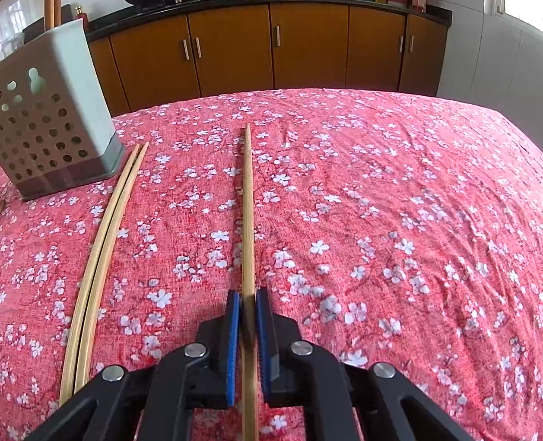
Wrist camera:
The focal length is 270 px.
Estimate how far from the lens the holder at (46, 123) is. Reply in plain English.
Its depth is about 0.146 metres.

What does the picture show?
A black gripper is closed around a thin wooden stick above a red floral tablecloth, with two more sticks and a perforated holder to the left and wooden cabinets behind.

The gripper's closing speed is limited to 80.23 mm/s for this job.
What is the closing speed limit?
The closing speed limit is 80.23 mm/s.

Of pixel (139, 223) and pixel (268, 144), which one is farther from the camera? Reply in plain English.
Pixel (268, 144) is further.

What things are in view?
Wooden sticks, perforated holder, floral tablecloth, cabinets, countertop, gripper.

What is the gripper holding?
A thin wooden stick, like a chopstick.

